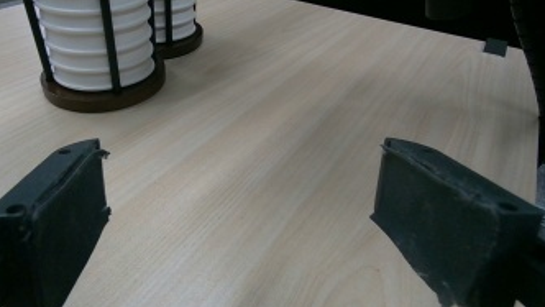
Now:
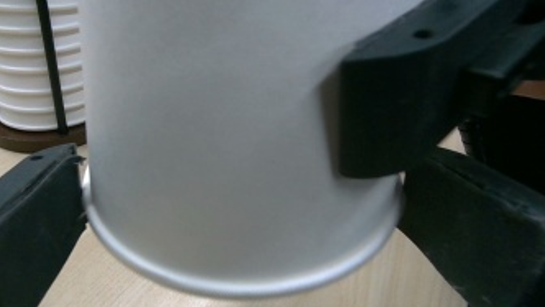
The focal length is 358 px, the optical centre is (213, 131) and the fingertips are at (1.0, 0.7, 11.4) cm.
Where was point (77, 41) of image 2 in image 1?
[132, 0]
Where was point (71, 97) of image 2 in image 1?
[125, 57]
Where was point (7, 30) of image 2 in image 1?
out of view
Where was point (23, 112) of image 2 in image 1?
[80, 72]
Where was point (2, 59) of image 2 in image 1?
[59, 21]
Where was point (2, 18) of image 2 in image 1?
out of view
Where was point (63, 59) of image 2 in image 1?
[118, 19]
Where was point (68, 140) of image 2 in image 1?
[121, 100]
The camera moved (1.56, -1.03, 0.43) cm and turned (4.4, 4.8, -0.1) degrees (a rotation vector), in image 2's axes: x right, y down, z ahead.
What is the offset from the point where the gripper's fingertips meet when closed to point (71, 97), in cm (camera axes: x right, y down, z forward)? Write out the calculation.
Match in image 1: (125, 57)
Lens distortion: small
Corrected for the turn = (125, 57) rotated by (-4.4, -4.8, 0.1) degrees = (94, 84)
Parallax in x = 94 - 71 = 23 px
Pixels from centre = 94 - 213 = -119 px
Depth = (focal length * move right - pixels from centre * move ahead) / parallax = (358 * 1.56 - (-119) * 0.43) / 23 = (558.48 - (-51.17)) / 23 = 609.65 / 23 = 26.5 cm
Right of the camera = (x - centre x) * depth / focal length = (71 - 213) * 26.5 / 358 = -10.5 cm
Down from the camera = (y - centre y) * depth / focal length = (97 - 131) * 26.5 / 358 = -2.5 cm
Offset = (right, down, depth) - fingertips = (-10.5, -2.5, 26.5) - (1.0, 0.7, 11.4) = (-11.5, -3.2, 15.1) cm
Is that point where the fingertips would close? no
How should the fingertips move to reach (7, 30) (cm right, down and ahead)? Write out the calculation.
Match in image 1: out of view, so can't triangulate
Depth by eye ≈ 23.1 cm
Right of the camera = (x - centre x) * depth / focal length = (7 - 213) * 23.1 / 358 = -13.3 cm
Down from the camera = (y - centre y) * depth / focal length = (30 - 131) * 23.1 / 358 = -6.5 cm
Offset = (right, down, depth) - fingertips = (-13.3, -6.5, 23.1) - (1.0, 0.7, 11.4) = (-14.3, -7.2, 11.7) cm
Is that point where the fingertips would close? no
